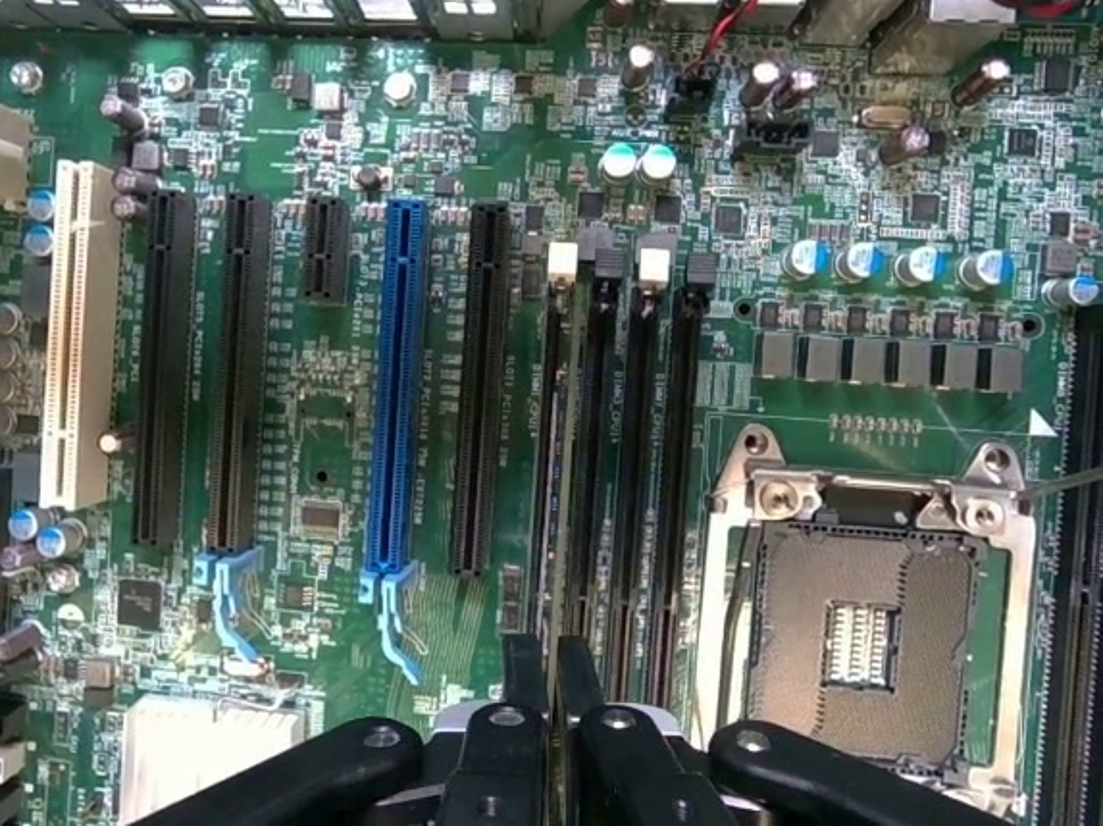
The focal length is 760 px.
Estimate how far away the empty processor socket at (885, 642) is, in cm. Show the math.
Physical size ≈ 5.0 cm
Endpoints: (753, 625), (961, 653)
Size in the image = √((961 − 753)² + (653 − 625)²) = 210 px
Distance = focal length × physical size / size in the image = 760 × 5.0 / 210 = 18.1 cm
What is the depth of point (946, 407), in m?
0.182
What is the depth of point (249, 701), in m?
0.197
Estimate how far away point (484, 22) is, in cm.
18.1
